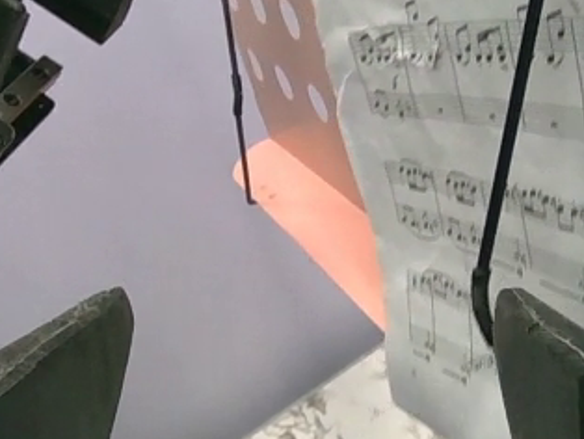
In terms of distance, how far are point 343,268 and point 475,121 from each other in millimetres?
143

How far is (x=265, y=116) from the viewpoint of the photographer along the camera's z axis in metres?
0.450

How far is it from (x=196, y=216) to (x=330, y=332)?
0.243 m

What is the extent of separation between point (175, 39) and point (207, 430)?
48.2 centimetres

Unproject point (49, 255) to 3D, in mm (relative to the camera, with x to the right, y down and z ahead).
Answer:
(-250, 37, 769)

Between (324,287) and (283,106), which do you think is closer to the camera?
(283,106)

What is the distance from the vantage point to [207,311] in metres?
0.856

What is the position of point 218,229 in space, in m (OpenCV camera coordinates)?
(-0.081, 0.011, 0.822)

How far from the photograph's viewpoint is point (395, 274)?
0.280 m

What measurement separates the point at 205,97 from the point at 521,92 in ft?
2.003

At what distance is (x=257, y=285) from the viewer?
0.865 metres

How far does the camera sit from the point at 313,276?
2.914 feet

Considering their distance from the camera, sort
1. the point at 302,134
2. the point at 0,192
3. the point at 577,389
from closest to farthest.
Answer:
the point at 577,389
the point at 302,134
the point at 0,192

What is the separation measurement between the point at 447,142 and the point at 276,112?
8.28 inches

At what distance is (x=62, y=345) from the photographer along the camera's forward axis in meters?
0.116

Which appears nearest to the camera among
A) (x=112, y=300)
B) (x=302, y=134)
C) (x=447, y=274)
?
(x=112, y=300)

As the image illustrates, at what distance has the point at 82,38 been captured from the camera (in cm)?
69.7

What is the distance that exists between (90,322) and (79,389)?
1.2cm

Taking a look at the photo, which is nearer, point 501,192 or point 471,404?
point 501,192

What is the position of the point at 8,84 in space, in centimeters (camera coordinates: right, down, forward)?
(-10.5, -5.0, 27.4)

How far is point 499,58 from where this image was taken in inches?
7.25

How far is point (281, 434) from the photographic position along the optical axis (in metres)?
0.875
